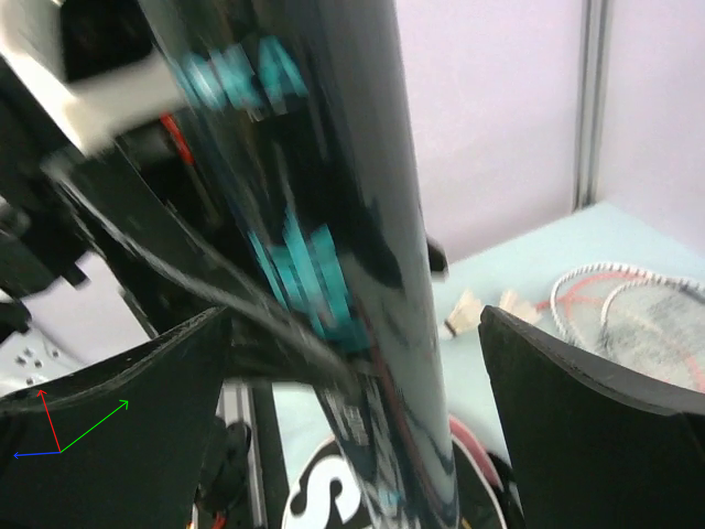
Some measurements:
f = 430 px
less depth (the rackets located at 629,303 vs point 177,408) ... point 177,408
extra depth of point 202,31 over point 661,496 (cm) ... 2.9
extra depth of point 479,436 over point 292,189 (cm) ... 41.8
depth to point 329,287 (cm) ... 12.4
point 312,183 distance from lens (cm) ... 10.9
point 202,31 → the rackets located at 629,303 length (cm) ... 67.7
